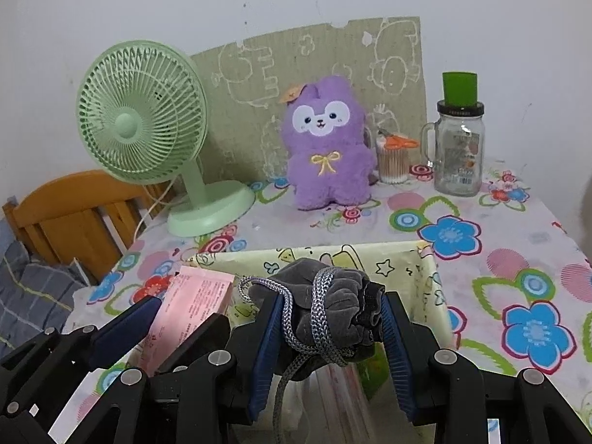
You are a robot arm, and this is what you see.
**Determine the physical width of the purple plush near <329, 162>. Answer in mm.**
120 mm

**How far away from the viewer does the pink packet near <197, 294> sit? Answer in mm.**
Estimated at 149 mm.

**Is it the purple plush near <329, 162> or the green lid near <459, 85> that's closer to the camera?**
It's the green lid.

